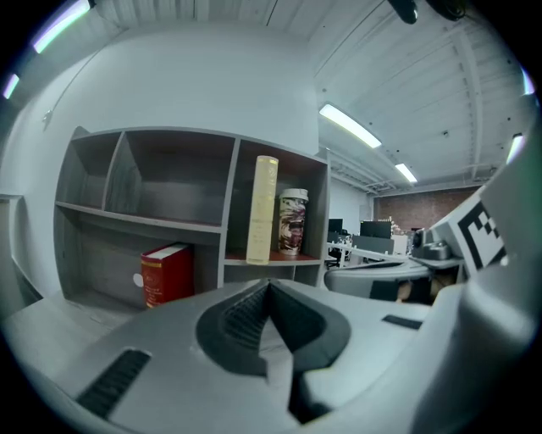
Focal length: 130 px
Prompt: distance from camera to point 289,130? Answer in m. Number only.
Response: 0.447

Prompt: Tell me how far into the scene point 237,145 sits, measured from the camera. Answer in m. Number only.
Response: 0.256

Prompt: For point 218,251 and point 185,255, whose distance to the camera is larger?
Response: point 218,251

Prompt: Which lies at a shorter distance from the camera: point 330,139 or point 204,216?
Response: point 204,216

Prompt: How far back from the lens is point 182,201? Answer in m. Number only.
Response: 0.338

